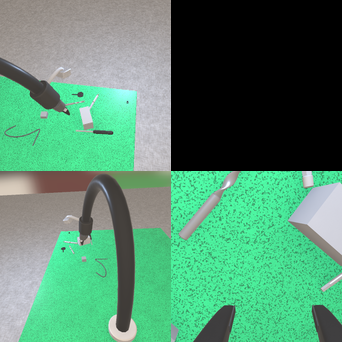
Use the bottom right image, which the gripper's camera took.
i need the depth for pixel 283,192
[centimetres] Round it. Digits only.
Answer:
18
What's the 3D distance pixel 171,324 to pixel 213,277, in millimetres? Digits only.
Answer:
56
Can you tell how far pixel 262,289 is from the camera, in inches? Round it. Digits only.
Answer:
8
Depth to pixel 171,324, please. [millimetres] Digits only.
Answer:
192
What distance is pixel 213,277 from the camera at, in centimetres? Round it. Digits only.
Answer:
19
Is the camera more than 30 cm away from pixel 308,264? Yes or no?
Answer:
no
